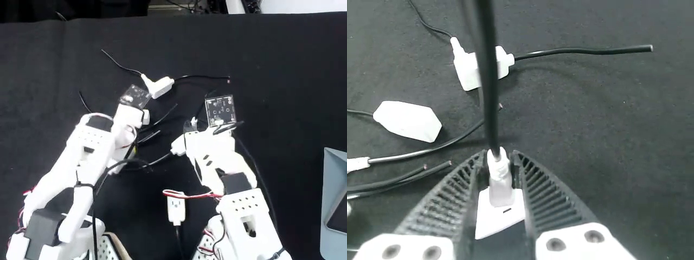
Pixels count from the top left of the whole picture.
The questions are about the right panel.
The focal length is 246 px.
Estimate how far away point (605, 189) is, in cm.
19.0
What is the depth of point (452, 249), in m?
0.071
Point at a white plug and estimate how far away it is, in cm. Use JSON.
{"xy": [499, 201], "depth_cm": 13.0}
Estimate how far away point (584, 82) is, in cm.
23.7
